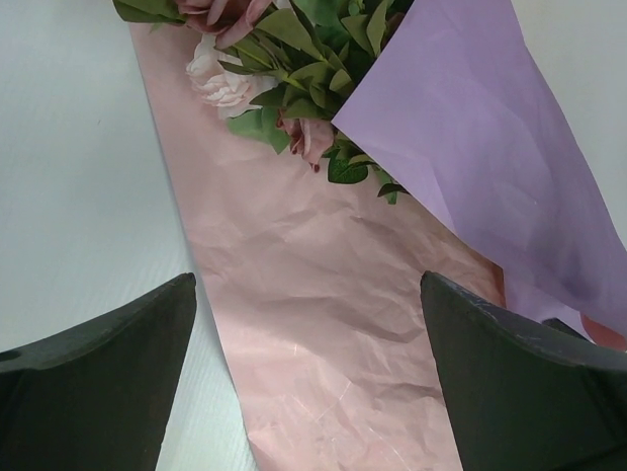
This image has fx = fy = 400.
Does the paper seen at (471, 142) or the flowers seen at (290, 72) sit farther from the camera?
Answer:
The paper.
